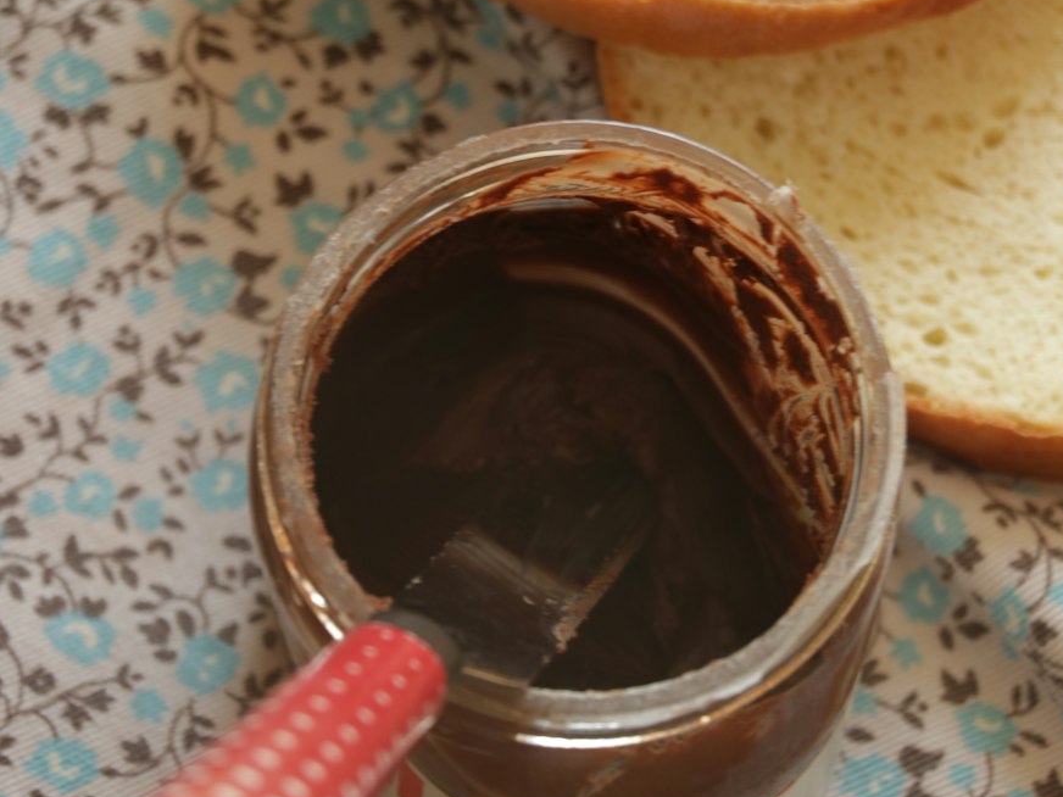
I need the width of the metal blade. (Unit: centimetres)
1.8 centimetres
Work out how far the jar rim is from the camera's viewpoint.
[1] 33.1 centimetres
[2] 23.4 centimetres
[1] 33.1 centimetres
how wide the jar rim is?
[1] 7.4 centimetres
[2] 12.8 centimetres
[1] 7.4 centimetres
